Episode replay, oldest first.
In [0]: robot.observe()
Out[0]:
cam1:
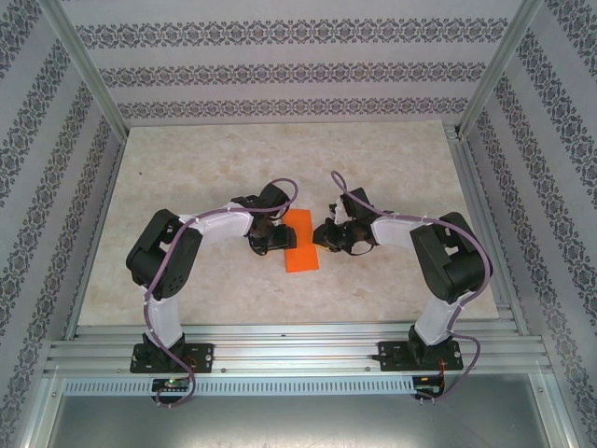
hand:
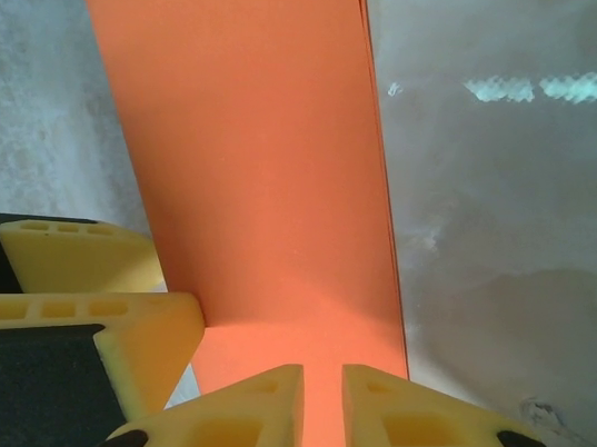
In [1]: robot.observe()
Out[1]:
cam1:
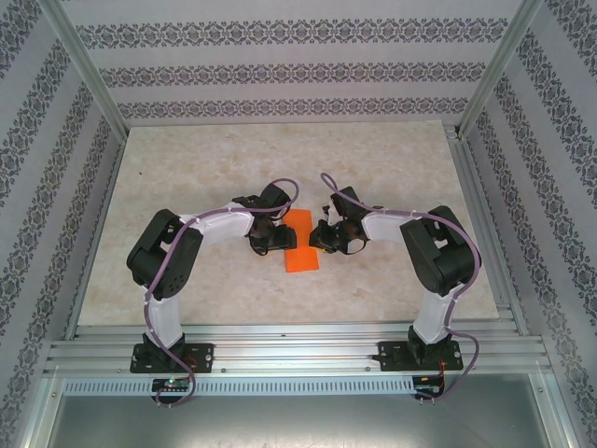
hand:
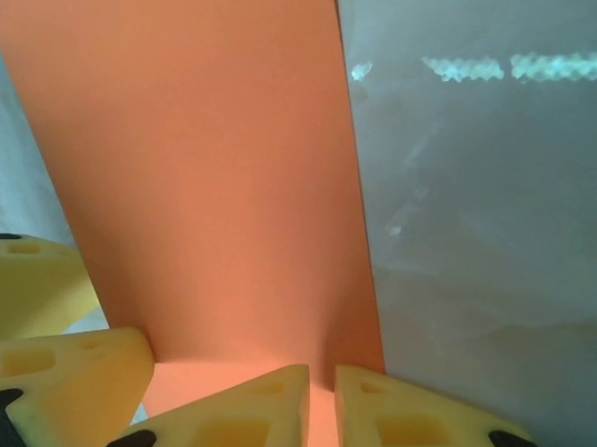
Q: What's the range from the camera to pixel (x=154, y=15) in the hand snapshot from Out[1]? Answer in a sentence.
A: The depth of pixel (x=154, y=15) in the hand snapshot from Out[1] is 80mm.
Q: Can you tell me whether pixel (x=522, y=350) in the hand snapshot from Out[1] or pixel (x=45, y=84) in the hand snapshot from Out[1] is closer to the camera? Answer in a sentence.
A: Of pixel (x=522, y=350) in the hand snapshot from Out[1] and pixel (x=45, y=84) in the hand snapshot from Out[1], nearest the camera position is pixel (x=522, y=350) in the hand snapshot from Out[1].
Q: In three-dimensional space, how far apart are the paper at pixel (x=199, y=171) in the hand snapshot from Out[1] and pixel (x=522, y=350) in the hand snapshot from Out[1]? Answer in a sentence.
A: The real-world distance between the paper at pixel (x=199, y=171) in the hand snapshot from Out[1] and pixel (x=522, y=350) in the hand snapshot from Out[1] is approximately 66mm.
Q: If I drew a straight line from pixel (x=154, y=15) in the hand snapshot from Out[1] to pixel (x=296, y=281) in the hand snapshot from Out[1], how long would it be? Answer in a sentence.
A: Between pixel (x=154, y=15) in the hand snapshot from Out[1] and pixel (x=296, y=281) in the hand snapshot from Out[1], the distance is 56mm.
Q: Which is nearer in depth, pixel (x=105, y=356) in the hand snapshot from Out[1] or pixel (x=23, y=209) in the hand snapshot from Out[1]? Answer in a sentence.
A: Depth-wise, of pixel (x=105, y=356) in the hand snapshot from Out[1] and pixel (x=23, y=209) in the hand snapshot from Out[1], the nearer is pixel (x=105, y=356) in the hand snapshot from Out[1].
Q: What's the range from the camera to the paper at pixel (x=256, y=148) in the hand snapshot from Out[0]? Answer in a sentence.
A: The photo places the paper at pixel (x=256, y=148) in the hand snapshot from Out[0] at a depth of 112mm.
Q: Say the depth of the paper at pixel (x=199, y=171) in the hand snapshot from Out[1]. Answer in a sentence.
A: The paper at pixel (x=199, y=171) in the hand snapshot from Out[1] appears at a camera distance of 89mm.
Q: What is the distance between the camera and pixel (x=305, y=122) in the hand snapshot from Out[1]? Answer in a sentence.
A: The camera sees pixel (x=305, y=122) in the hand snapshot from Out[1] at a depth of 74mm.
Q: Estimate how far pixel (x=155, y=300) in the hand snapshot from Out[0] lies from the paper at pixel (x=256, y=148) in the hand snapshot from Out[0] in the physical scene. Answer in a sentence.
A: As the crow flies, the paper at pixel (x=256, y=148) in the hand snapshot from Out[0] to pixel (x=155, y=300) in the hand snapshot from Out[0] is 52mm.
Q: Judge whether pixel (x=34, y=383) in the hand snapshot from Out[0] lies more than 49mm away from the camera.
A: Yes.
